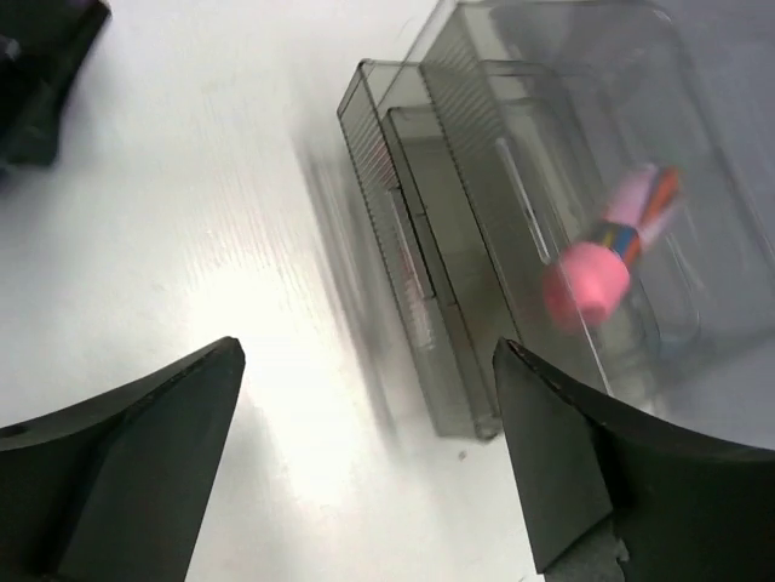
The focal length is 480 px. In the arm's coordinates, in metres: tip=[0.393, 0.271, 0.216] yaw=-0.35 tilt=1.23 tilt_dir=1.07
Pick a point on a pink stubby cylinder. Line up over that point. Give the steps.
Pink stubby cylinder: pixel (586, 278)
Going straight down, the gripper lands at: (265, 405)
Error right in the image ≈ 0.139 m
Error up in the image ≈ 0.059 m
Image right, in the arm's axes = (cos(yaw), sin(yaw)) = (cos(-0.35), sin(-0.35)) = (0.939, -0.343)
Image up, in the arm's axes = (-sin(yaw), cos(yaw)) = (0.343, 0.939)
Move = error right × image right + error up × image up = 0.139 × (0.939, -0.343) + 0.059 × (0.343, 0.939) = (0.151, 0.008) m
Goal = tip + move = (0.393, 0.271) + (0.151, 0.008) = (0.544, 0.279) m
Distance to move = √(0.151² + 0.008²) = 0.151 m
Already lined up (within 0.02 m)? 0.151 ≥ 0.02, so no
